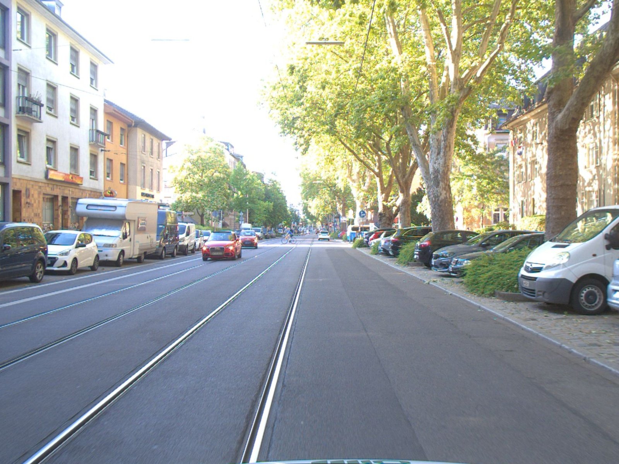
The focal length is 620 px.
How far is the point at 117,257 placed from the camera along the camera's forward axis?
27.5 meters

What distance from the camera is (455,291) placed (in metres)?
15.7

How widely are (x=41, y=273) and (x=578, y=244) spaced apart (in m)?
15.6

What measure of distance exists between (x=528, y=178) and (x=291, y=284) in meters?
38.1

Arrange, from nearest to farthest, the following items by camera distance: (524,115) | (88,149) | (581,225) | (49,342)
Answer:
(49,342) < (581,225) < (88,149) < (524,115)

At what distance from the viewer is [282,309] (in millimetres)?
12033

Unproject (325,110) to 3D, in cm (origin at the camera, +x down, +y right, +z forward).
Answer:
(-819, 110, 4402)

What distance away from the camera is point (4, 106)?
31.9m

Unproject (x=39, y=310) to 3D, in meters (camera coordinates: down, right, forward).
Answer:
(1.44, -5.18, 12.16)

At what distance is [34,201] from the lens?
35.3 meters

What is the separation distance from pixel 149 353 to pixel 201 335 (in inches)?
51.0

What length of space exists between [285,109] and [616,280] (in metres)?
34.9

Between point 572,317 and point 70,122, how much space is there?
36836 millimetres

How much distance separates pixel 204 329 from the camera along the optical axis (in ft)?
31.9

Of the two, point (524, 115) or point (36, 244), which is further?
point (524, 115)

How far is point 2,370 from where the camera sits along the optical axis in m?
7.00

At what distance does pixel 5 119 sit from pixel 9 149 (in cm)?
145

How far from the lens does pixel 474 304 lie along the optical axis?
13569 millimetres

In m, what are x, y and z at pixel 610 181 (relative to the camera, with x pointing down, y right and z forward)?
(-2.85, 17.77, 36.41)

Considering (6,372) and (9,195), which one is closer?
(6,372)

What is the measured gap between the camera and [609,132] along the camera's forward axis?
119 feet

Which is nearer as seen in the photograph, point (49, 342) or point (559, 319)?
point (49, 342)

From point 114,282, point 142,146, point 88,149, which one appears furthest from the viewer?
point 142,146
